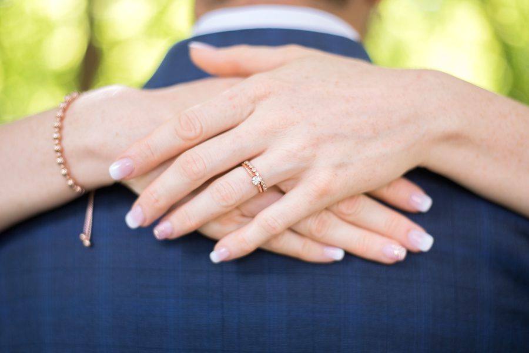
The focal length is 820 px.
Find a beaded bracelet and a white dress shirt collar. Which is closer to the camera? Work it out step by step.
Beaded bracelet: at (65, 170), depth ≈ 50.7 cm
White dress shirt collar: at (273, 20), depth ≈ 59.2 cm
Depths: 50.7 < 59.2
Closer to the camera: beaded bracelet
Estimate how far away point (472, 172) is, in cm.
52.1
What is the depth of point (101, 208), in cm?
52.7
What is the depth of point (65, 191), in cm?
51.2
